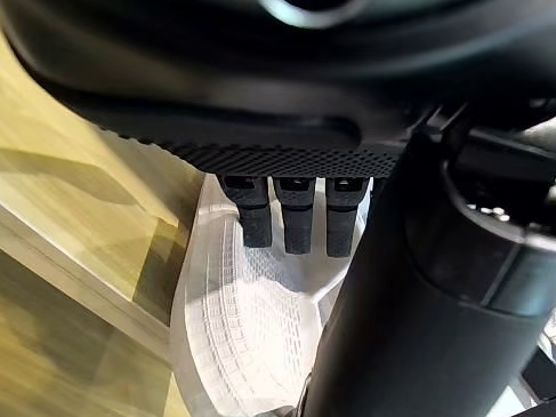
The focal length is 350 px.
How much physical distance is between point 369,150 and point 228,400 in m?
0.111

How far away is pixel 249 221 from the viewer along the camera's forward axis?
165 millimetres

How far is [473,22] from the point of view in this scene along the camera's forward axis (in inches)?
1.77

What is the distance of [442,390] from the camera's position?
0.055 meters

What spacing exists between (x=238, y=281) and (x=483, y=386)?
0.124m

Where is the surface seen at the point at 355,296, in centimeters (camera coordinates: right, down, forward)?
(1.5, 1.7, 6.3)

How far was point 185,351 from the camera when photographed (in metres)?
0.141

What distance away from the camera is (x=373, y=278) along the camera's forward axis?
0.189 feet

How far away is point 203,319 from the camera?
0.149 metres

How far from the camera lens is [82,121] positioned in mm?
176

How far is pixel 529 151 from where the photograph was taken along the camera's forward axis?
0.047 meters

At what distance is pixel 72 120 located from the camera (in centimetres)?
17.1

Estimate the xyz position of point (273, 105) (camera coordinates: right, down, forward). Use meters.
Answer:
(0.000, -0.016, 0.058)

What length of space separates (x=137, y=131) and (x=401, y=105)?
0.047 m

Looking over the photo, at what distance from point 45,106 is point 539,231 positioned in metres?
0.178

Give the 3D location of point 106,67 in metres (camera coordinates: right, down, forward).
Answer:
(-0.025, -0.021, 0.058)

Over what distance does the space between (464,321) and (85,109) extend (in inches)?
2.78
